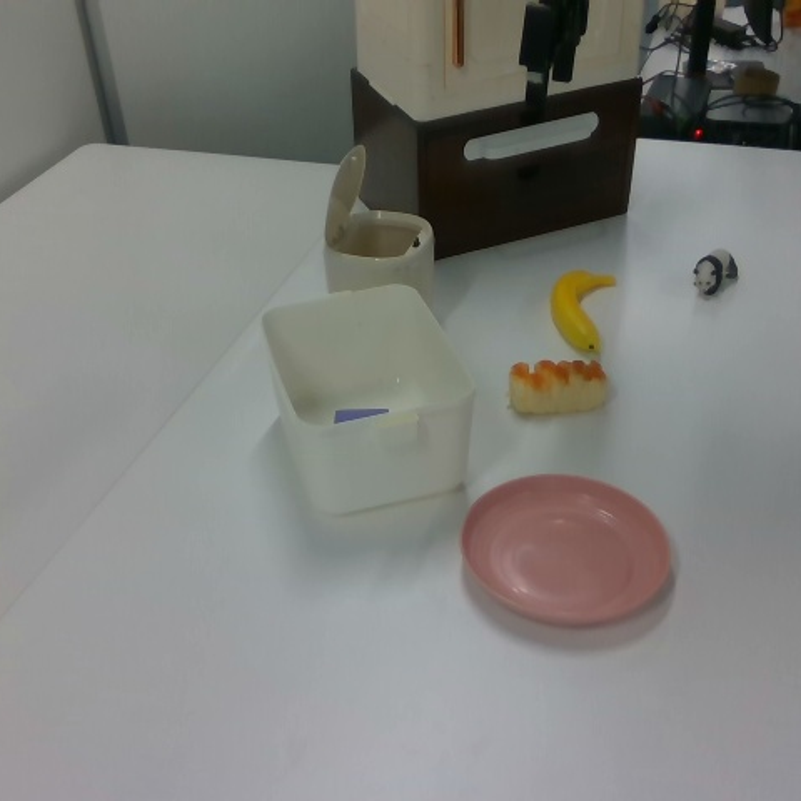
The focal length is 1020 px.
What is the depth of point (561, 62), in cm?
113.4
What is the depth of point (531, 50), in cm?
105.0
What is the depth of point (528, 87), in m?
1.064
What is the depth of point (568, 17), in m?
1.041
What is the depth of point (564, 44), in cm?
112.4
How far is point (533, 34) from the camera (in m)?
1.018
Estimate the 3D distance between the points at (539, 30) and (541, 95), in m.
0.074
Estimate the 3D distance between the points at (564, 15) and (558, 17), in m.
0.011
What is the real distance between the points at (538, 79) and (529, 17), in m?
0.065
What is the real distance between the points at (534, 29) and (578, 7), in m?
0.078
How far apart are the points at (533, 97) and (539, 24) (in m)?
0.079
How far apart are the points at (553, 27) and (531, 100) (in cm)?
7.5
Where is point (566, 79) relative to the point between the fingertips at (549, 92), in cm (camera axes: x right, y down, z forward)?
2.4, -2.3, 2.8
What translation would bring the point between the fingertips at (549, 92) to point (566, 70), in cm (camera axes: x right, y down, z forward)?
2.3, -3.1, 2.3
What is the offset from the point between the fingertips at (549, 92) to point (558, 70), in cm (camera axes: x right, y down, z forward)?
1.5, -3.3, 2.8
